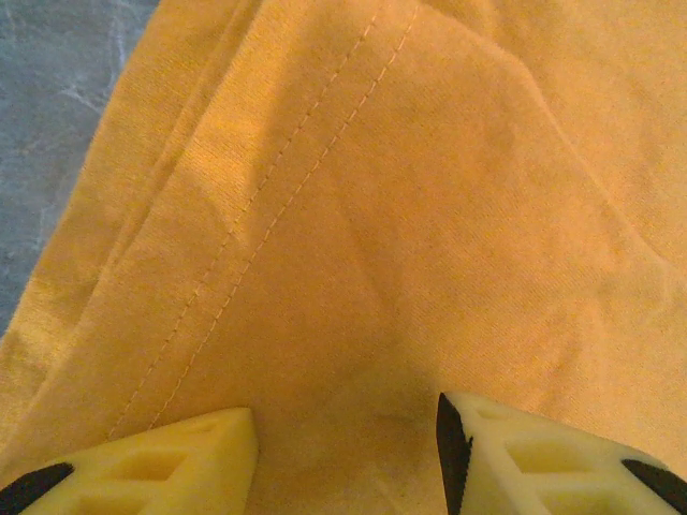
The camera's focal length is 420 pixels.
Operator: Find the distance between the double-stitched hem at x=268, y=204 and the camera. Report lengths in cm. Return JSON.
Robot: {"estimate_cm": 8.4}
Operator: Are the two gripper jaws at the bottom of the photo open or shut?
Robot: The gripper jaws are open, with a gap between them.
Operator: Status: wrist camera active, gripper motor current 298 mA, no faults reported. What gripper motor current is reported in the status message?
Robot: 298 mA
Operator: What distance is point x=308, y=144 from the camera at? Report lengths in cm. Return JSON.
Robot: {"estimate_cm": 8.4}
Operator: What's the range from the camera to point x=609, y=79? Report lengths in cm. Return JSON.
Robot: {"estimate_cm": 10.1}
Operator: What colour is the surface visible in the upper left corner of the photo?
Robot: Bluish grey
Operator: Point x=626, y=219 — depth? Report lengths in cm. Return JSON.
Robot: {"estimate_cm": 10.4}
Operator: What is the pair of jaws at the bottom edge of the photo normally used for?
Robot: Gripping and picking up objects
